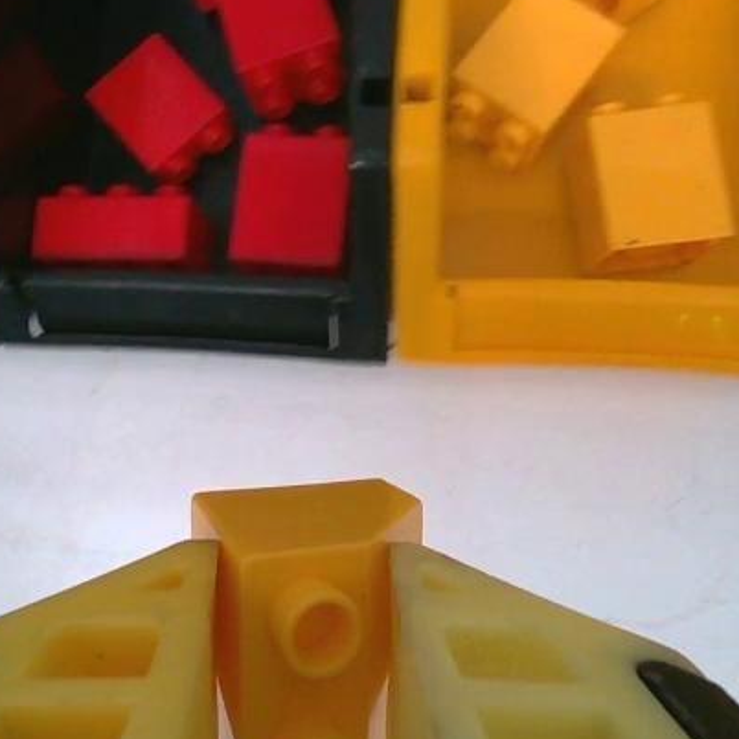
the yellow brick at x=515, y=83 width, estimated: 31 mm
